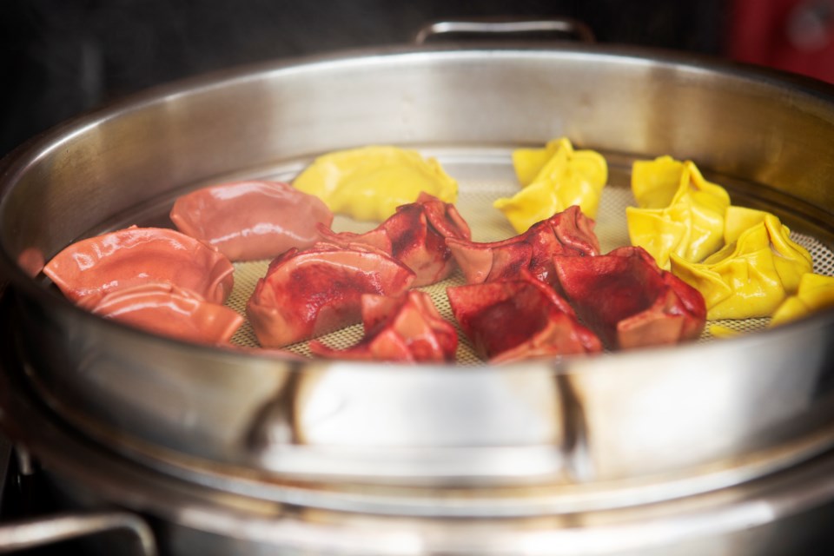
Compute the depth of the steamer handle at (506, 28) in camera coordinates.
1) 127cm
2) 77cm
2
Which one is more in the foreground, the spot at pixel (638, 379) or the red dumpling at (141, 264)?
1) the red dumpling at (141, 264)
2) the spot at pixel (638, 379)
2
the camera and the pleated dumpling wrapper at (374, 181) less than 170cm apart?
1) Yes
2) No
1
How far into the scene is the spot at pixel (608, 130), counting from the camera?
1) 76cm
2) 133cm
1
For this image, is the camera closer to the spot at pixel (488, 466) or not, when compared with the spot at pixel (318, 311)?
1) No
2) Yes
2
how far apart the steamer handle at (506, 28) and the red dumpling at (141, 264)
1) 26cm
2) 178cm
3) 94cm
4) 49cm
1
